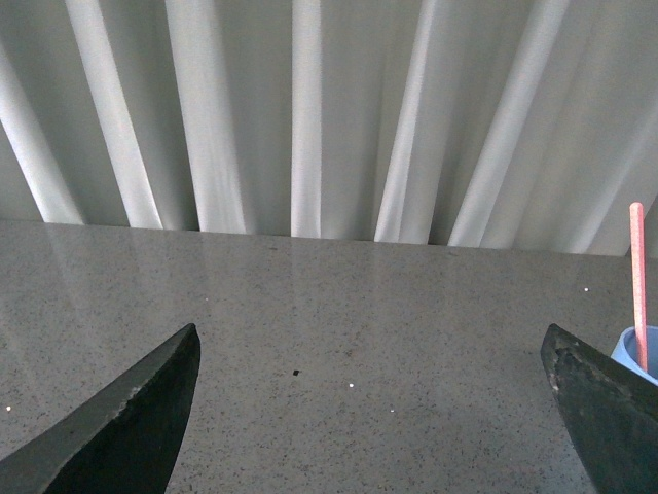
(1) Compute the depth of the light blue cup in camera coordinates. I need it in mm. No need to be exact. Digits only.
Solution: 330
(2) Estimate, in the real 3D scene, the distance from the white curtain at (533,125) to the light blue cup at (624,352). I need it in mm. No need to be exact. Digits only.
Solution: 333
